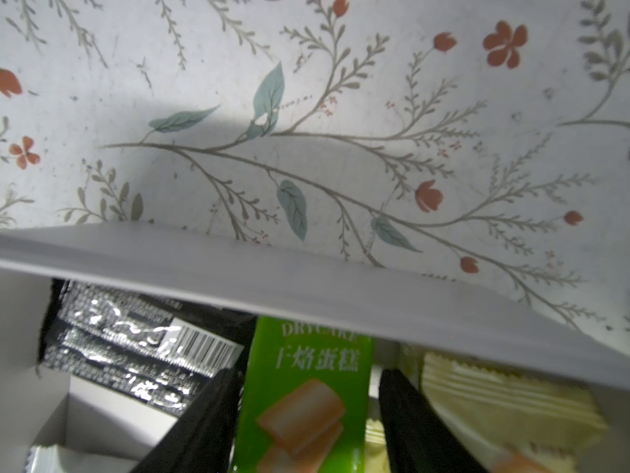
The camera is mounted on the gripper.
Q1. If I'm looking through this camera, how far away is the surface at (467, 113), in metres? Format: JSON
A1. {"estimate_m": 0.106}

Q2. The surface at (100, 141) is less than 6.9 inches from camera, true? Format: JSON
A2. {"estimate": true}

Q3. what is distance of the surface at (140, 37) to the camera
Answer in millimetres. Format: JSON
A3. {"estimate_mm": 104}

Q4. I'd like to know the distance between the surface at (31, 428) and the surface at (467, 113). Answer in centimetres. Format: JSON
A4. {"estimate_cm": 20.4}

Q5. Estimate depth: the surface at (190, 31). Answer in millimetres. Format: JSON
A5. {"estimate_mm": 104}

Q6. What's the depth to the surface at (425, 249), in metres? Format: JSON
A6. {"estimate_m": 0.111}

